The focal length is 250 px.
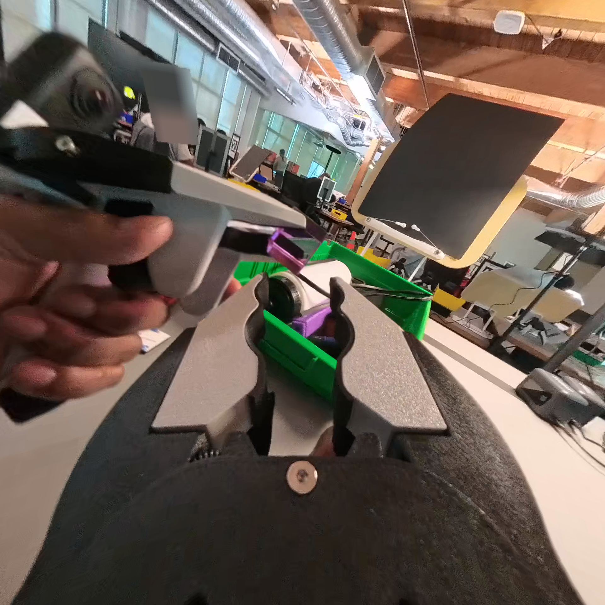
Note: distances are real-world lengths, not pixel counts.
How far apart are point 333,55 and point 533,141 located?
4124mm

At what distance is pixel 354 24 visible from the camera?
383.7 centimetres

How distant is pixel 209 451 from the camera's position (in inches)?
2.54

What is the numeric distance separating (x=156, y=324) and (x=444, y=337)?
63.2 centimetres

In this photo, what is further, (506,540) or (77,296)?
(77,296)

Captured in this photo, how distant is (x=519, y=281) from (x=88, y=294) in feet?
6.01

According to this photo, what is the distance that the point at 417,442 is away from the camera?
6.2 cm

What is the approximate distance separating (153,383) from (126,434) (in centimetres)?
1.5

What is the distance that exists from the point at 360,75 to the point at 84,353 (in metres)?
4.80

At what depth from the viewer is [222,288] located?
0.16 metres

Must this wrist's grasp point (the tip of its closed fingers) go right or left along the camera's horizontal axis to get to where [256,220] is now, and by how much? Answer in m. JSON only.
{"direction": "left", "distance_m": 0.021}

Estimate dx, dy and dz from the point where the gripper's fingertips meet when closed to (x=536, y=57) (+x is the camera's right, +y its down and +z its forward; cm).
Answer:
(287.6, -299.9, 296.5)

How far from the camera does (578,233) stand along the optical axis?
126.2cm

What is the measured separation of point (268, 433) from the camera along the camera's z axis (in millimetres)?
207

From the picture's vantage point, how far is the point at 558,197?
185.96 inches

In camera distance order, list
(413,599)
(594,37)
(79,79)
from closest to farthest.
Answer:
(413,599)
(79,79)
(594,37)

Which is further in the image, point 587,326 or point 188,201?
point 587,326

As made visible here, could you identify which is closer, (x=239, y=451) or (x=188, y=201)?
(x=239, y=451)

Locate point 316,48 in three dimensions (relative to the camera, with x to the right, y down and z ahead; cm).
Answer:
(24.6, -455.2, 455.3)

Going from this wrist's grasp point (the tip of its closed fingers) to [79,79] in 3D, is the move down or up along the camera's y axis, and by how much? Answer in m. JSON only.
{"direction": "up", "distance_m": 0.112}

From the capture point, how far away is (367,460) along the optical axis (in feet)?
0.18

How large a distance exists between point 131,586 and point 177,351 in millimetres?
55

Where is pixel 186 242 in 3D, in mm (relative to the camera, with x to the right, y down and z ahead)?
(-54, -28, 119)

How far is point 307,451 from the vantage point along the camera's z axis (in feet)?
0.68

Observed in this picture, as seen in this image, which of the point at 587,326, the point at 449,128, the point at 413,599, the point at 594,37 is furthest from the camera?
the point at 594,37

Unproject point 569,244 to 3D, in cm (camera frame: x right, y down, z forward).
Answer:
(136.9, -29.8, 130.0)

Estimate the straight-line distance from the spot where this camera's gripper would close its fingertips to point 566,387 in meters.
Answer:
0.54
